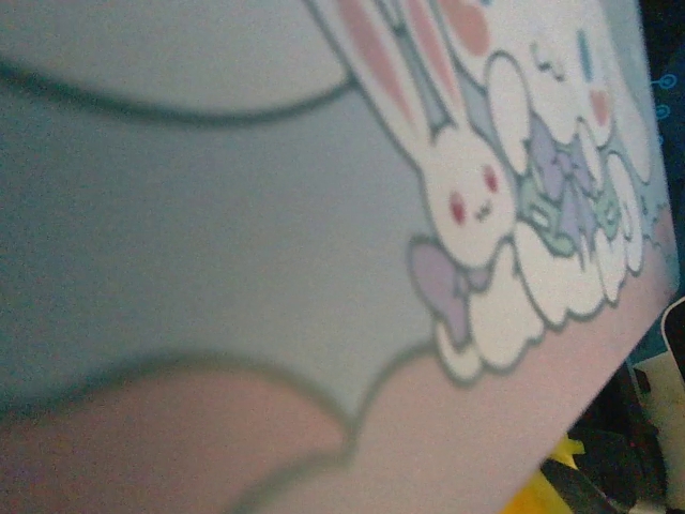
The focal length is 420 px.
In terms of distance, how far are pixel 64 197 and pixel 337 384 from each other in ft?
0.102

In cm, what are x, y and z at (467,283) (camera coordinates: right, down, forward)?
(1.8, 0.4, 6.0)

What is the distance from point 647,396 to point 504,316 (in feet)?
0.314

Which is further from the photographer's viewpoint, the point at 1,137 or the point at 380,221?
the point at 380,221

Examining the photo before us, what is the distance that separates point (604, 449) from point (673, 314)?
0.041 m

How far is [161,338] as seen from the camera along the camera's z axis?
36mm

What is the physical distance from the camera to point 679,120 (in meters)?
0.517

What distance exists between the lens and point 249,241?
41 mm

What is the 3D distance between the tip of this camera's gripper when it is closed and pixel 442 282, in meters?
0.049

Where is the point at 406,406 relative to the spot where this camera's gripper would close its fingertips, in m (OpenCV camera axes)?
(0.006, -0.016, -0.043)

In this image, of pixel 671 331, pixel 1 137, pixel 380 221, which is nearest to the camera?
pixel 1 137

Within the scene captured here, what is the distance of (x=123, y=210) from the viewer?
1.37 inches

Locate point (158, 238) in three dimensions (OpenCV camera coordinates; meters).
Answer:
(-0.016, -0.002, 0.036)

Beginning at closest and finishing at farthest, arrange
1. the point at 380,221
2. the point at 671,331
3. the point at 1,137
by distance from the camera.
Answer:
1. the point at 1,137
2. the point at 380,221
3. the point at 671,331

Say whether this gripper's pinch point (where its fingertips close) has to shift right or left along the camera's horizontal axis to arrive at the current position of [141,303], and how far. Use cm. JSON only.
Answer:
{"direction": "left", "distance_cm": 1.8}

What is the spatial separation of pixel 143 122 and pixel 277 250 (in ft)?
0.055

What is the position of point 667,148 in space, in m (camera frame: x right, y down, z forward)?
(0.416, -0.138, 0.527)

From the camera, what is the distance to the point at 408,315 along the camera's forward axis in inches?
2.07

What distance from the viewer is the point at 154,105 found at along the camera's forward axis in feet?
0.122

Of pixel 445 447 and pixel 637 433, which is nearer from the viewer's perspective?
pixel 445 447

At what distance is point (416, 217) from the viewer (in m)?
0.056

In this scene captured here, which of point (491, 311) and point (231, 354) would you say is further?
point (491, 311)

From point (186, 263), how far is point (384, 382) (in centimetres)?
2.6

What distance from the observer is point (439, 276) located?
5.7 centimetres

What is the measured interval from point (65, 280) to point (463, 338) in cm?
4.7

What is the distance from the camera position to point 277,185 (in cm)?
4.4

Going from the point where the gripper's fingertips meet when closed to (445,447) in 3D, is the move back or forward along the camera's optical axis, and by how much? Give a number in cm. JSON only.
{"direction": "back", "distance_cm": 3.9}
